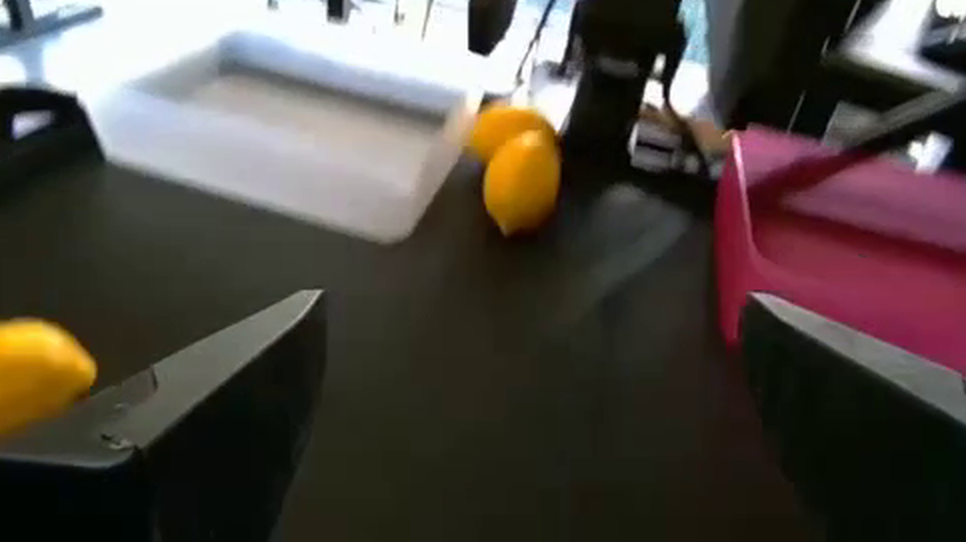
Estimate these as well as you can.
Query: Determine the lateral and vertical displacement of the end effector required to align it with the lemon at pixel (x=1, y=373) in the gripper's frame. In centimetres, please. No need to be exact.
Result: left by 20cm and down by 9cm
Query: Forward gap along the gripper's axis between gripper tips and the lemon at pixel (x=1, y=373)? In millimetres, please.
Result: 122mm
